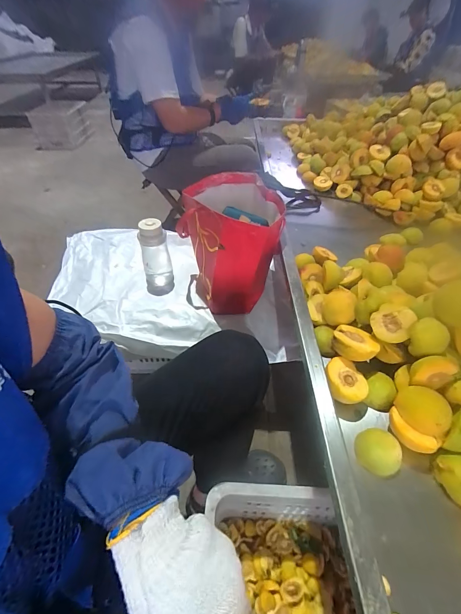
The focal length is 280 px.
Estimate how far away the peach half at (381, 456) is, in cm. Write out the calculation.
Endpoints: (378, 428), (378, 477)
Actual size ≈ 6.7 cm
Size in the image = 477 − 428 = 49 px
Distance from the camera = focal length × actual size / size in the image = 280 × 6.7 / 49 = 38.3 cm
